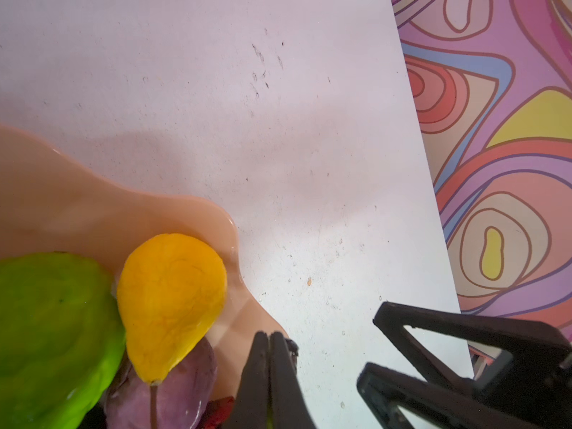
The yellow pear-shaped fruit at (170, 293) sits 10 cm from the camera.
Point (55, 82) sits 14 cm from the camera.
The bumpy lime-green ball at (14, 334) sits 8 cm from the camera.
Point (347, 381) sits 28 cm from the camera.
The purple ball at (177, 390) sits 11 cm from the camera.
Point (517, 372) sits 13 cm from the camera.
